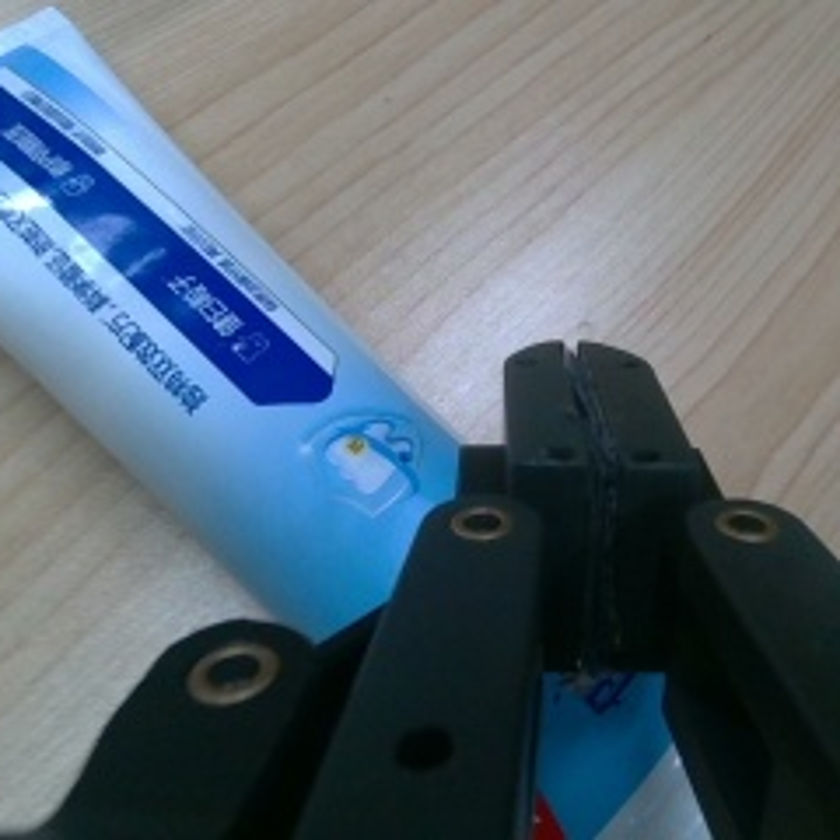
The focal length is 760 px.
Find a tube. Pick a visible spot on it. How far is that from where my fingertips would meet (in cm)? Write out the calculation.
Where the fingertips would meet: pixel (589, 433), depth ≈ 11.2 cm
Tube: pixel (131, 299), depth ≈ 11.8 cm
Forward = object depth - fingertip depth = 11.8 - 11.2 = 0.6 cm
Right of the fingertips ≈ -7.1 cm
Down from the fingertips ≈ -2.1 cm
Total distance = √(forward² + right² + down²) = √(0.6² + (-7.1)² + (-2.1)²) = 7.4 cm
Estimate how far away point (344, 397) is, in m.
0.118
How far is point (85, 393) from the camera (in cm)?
11.8
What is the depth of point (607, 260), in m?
0.162
